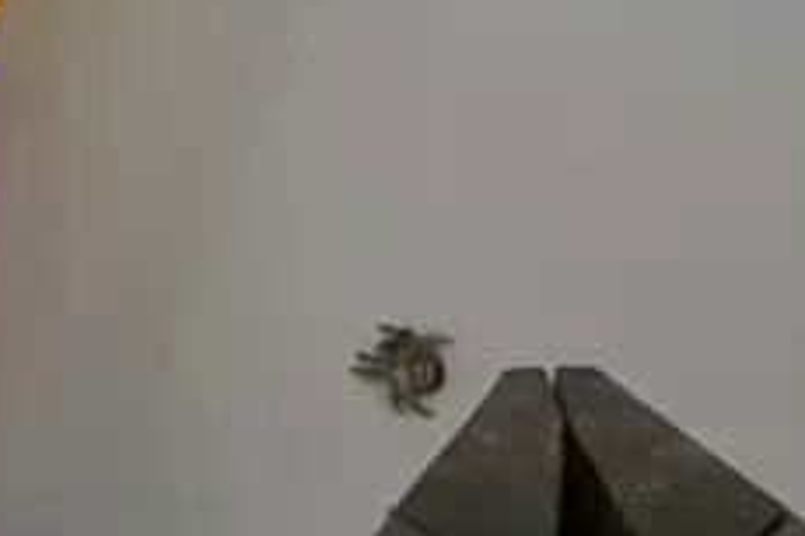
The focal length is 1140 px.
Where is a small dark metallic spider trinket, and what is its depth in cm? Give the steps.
Pixel: (404, 369)
Endpoints: (359, 361), (445, 378)
Size in the image = sqrt((445 - 359)**2 + (378 - 361)**2) = 88 px
True size ~ 2.7 cm
Depth = focal length * true size / size in the image = 1140 * 2.7 / 88 = 35.0 cm
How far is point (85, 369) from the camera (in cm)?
35.8
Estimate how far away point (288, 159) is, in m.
0.38
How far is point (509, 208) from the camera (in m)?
0.36
